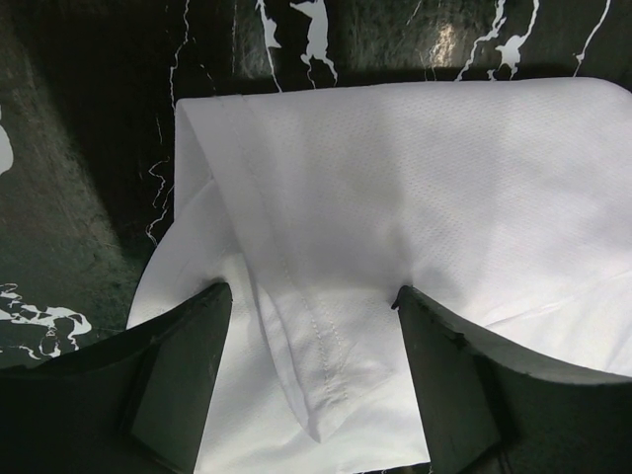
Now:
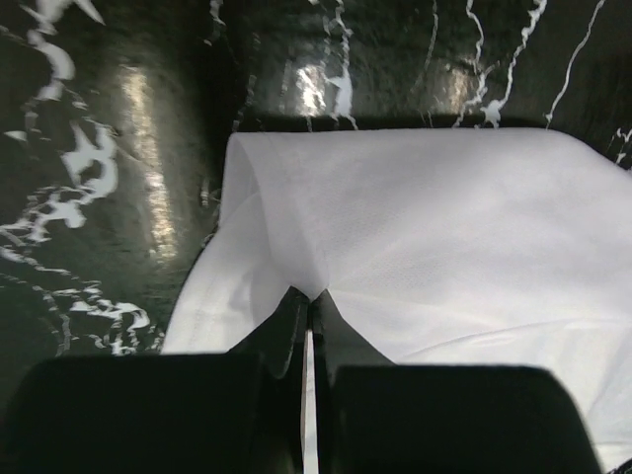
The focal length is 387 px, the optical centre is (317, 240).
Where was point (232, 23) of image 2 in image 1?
out of view
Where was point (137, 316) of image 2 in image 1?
[76, 321]
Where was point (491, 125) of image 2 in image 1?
[508, 71]
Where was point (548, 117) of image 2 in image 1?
[579, 57]
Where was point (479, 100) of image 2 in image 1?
[495, 35]
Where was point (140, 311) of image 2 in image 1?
[77, 316]
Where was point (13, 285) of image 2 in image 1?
out of view
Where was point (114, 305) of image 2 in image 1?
[42, 311]
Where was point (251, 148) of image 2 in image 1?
[196, 106]
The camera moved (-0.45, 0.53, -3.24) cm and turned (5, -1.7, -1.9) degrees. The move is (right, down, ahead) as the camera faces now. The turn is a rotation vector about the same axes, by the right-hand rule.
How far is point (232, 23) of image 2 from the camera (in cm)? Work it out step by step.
Match in image 1: out of view, so can't triangulate
Estimated depth: about 11.9 cm
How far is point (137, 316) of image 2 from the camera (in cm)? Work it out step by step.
Match in image 1: (76, 321)
Lens distortion: small
Corrected for the turn = (76, 321) rotated by (-5, 1.7, 1.9) degrees = (84, 347)
Disparity in x = 84 - 137 = -53 px
Pixels from centre = 84 - 317 = -233 px
Depth = (focal length * move right - pixels from centre * move ahead) / disparity = (387 * (-0.45) - (-233) * (-3.24)) / (-53) = (-174.15 - 754.92) / (-53) = -929.07 / (-53) = 17.5 cm
